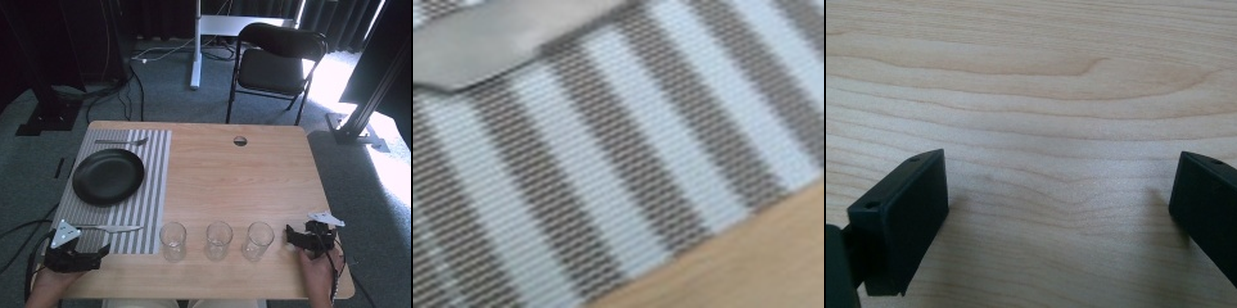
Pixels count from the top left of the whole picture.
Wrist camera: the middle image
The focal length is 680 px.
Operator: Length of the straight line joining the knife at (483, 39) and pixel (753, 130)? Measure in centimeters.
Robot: About 7.0 centimeters
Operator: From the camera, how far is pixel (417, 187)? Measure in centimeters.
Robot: About 15.2 centimeters
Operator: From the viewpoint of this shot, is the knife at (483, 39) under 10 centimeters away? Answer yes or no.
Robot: No
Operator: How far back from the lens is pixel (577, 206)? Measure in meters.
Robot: About 0.160 meters
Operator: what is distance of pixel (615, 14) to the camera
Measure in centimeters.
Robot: About 18.4 centimeters
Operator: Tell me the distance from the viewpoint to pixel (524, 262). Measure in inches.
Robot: About 5.9 inches
